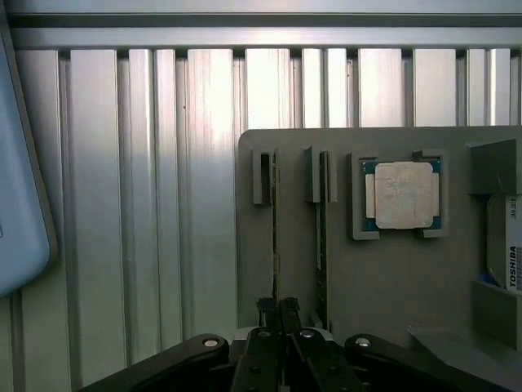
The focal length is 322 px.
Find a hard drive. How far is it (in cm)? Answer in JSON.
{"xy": [513, 245], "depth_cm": 19.4}
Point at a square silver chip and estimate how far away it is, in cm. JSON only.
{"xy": [401, 194], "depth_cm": 20.6}
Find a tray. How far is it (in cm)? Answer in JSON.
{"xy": [392, 286], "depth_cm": 22.1}
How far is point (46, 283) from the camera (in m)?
0.220
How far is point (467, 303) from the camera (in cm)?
22.4
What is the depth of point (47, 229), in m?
0.194
